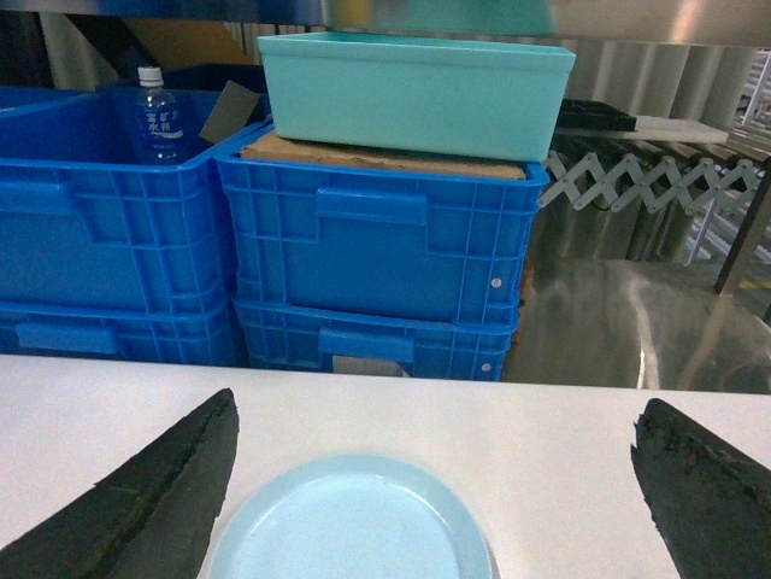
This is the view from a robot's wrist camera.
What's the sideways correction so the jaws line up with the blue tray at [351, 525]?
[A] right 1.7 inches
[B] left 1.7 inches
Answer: [B]
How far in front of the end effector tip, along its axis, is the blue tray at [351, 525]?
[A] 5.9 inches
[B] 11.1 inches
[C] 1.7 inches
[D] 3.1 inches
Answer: [A]
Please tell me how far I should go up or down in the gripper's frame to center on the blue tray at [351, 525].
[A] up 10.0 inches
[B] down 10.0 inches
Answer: [B]
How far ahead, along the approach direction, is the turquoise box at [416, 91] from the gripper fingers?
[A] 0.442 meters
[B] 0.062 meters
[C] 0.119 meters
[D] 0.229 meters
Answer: [A]
